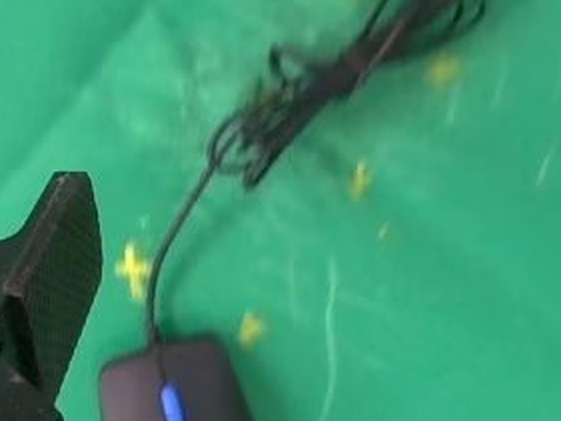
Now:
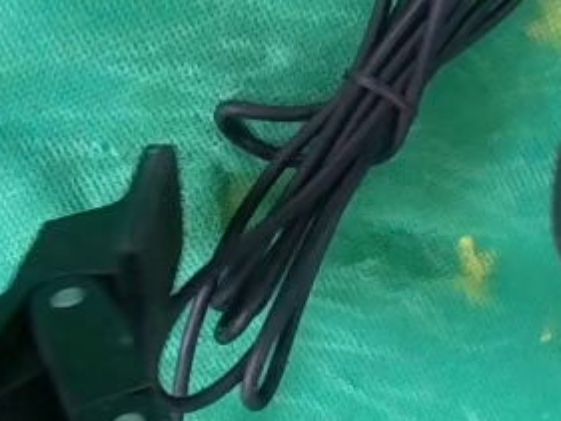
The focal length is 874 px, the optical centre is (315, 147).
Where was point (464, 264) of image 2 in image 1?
[355, 177]
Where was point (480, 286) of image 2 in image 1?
[359, 192]
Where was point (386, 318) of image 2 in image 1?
[309, 190]
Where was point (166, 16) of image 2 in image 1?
out of view
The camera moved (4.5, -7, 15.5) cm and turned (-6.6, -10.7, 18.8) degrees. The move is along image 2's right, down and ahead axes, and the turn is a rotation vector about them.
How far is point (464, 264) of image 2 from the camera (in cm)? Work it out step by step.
Same point in image 1: (355, 177)
Lens distortion: small
Without the rotation = (355, 177) rotated by (6.6, 10.7, -18.8) degrees = (511, 35)
Shift in y = 35 − 264 = -229 px
Pixels from centre = 35 − 147 = -112 px
Depth = (focal length × move down − pixels from centre × move ahead) / shift = (874 × (-7) − (-112) × 15.5) / (-229) = (-6118 − (-1736)) / (-229) = -4382 / (-229) = 19.1 cm
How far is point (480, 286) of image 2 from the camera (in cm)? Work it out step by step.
Same point in image 1: (359, 192)
Lens distortion: small
Without the rotation = (359, 192) rotated by (6.6, 10.7, -18.8) degrees = (520, 48)
Shift in y = 48 − 286 = -238 px
Pixels from centre = 48 − 147 = -99 px
Depth = (focal length × move down − pixels from centre × move ahead) / shift = (874 × (-7) − (-99) × 15.5) / (-238) = (-6118 − (-1534.5)) / (-238) = -4583.5 / (-238) = 19.3 cm
